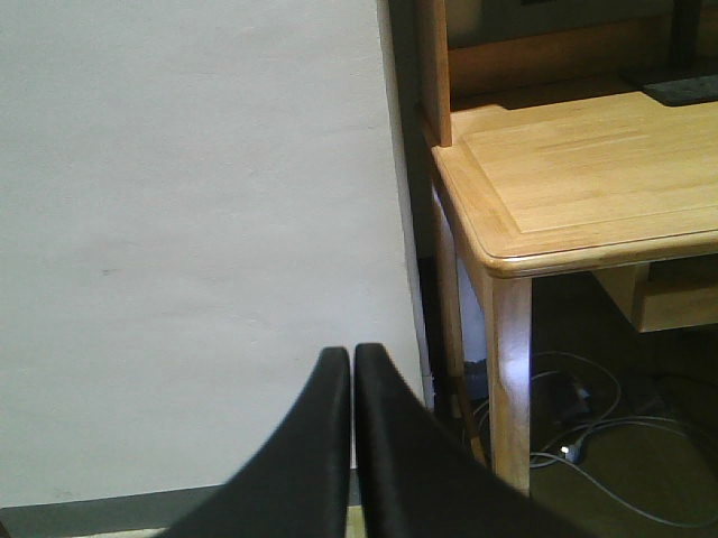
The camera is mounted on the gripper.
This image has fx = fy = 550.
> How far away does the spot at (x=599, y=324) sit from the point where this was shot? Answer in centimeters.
148.6 cm
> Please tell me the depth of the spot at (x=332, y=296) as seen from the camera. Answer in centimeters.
87.1 cm
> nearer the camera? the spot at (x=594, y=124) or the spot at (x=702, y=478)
The spot at (x=594, y=124)
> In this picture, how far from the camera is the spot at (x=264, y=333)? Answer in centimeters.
90.3 cm
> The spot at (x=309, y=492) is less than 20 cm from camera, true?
Yes
